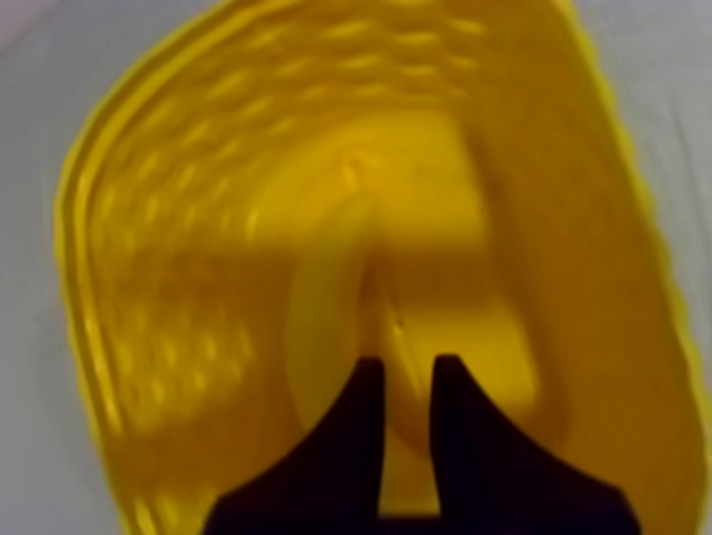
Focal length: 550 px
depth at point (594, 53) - 24.8cm
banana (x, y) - (326, 306)
